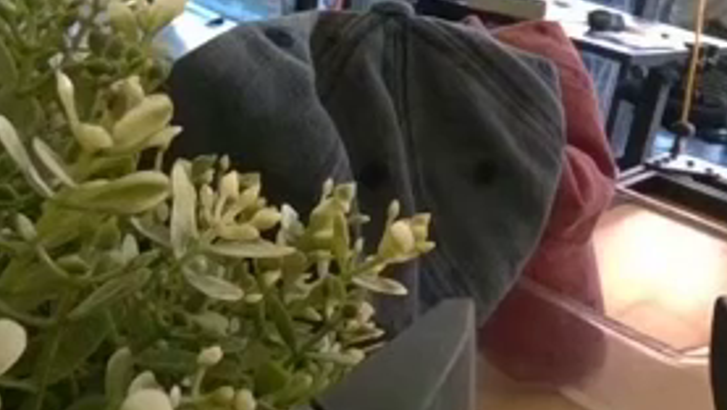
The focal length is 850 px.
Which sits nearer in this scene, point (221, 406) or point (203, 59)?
point (221, 406)

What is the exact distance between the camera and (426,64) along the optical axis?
313mm

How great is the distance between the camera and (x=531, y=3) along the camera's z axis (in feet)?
7.090

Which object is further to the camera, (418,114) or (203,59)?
(418,114)

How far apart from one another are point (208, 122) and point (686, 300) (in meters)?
0.436

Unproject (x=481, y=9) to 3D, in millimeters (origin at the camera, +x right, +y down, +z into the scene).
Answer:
(297, -487, 2094)

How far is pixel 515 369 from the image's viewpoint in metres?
0.446

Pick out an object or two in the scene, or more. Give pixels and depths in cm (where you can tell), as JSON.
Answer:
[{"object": "grey hat", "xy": [421, 130], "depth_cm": 30.8}, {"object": "maroon hat", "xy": [562, 211]}]

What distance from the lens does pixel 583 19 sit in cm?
231.3

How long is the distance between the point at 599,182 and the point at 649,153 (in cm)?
215.7

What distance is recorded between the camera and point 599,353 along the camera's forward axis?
475mm

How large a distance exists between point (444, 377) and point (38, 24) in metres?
0.094

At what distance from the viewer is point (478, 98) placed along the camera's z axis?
0.319m

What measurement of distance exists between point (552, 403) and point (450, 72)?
0.203 m

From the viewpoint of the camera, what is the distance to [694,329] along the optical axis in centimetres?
53.6

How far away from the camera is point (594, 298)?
1.497 feet

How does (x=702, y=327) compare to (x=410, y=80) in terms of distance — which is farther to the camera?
(x=702, y=327)

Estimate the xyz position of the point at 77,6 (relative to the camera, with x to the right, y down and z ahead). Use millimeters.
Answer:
(-47, -34, 153)
